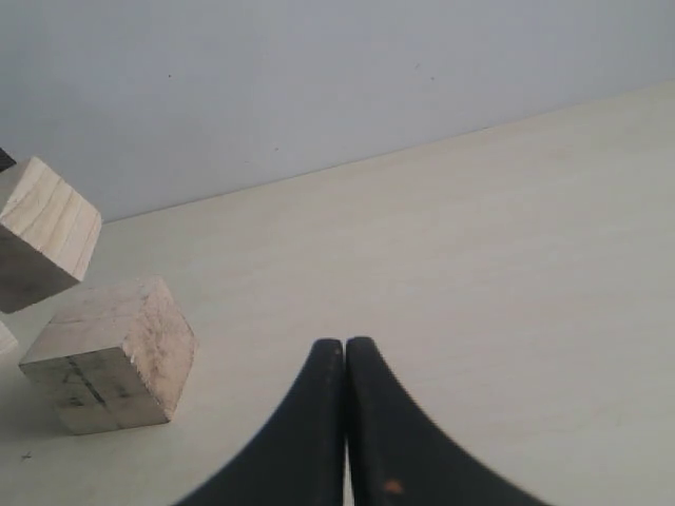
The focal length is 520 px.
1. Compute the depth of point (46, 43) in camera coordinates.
Its depth is about 22.6 inches.
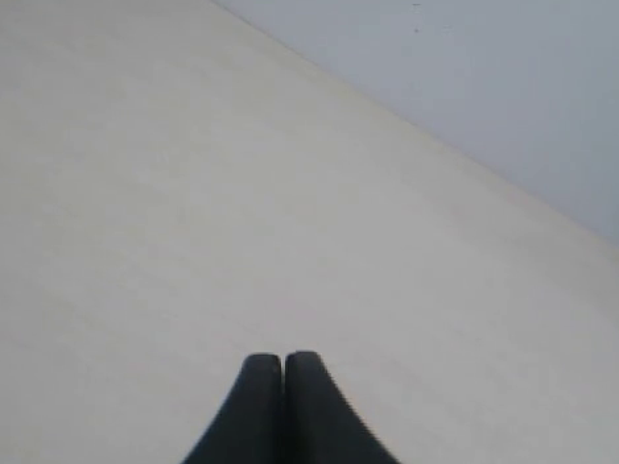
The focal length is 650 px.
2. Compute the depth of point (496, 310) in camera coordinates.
Its depth is about 19.9 inches.
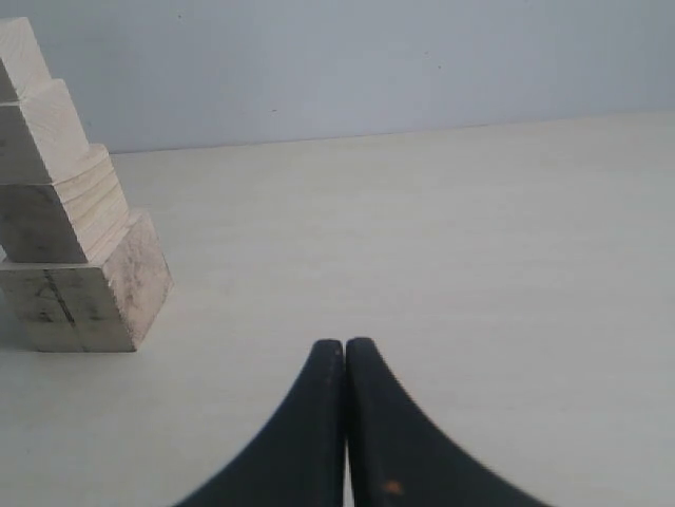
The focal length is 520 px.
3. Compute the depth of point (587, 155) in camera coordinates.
Its depth is about 22.7 inches.
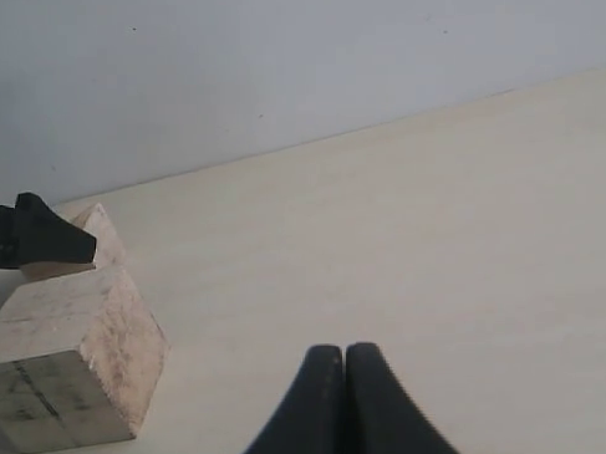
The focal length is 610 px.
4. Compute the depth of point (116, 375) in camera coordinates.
Its depth is about 15.0 inches.
